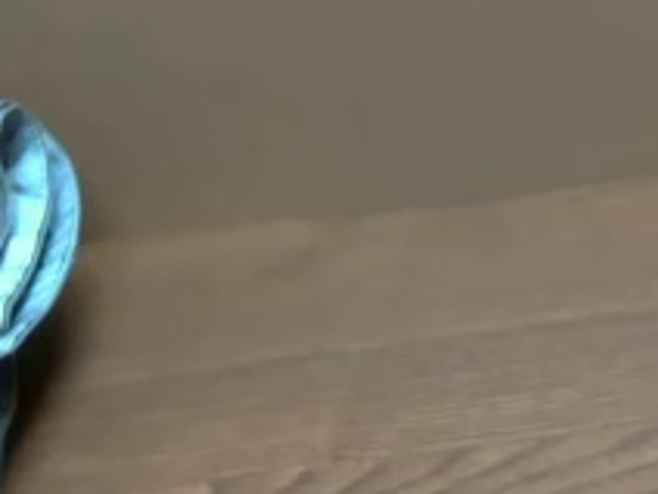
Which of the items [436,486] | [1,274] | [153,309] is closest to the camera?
[436,486]

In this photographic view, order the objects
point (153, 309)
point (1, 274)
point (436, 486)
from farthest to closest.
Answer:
1. point (153, 309)
2. point (1, 274)
3. point (436, 486)

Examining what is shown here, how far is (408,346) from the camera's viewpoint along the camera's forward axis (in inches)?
18.92

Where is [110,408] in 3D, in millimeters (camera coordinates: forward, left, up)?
(475, 96, -74)

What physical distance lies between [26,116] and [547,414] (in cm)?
30.8

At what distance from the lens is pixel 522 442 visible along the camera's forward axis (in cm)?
39.7

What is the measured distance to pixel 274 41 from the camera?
0.59m

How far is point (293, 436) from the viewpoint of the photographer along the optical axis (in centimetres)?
43.1

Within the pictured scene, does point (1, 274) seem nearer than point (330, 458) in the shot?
No

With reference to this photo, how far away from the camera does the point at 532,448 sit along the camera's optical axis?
391 mm

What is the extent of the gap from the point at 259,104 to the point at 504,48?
14.5 cm

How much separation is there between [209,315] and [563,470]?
228mm

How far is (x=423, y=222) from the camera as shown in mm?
605

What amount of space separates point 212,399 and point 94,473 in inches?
2.44

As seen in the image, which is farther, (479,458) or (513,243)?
(513,243)

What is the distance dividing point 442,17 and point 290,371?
22.6 cm

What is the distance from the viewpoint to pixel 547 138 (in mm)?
606

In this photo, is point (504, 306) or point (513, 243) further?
point (513, 243)

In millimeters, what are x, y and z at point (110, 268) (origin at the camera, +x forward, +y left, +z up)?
(614, 123, -14)

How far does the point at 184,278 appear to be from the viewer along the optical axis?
23.19 inches

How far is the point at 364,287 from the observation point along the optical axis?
54.2 cm

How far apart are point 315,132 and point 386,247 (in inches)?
3.29

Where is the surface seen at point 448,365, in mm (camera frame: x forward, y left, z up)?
(460, -56, -54)
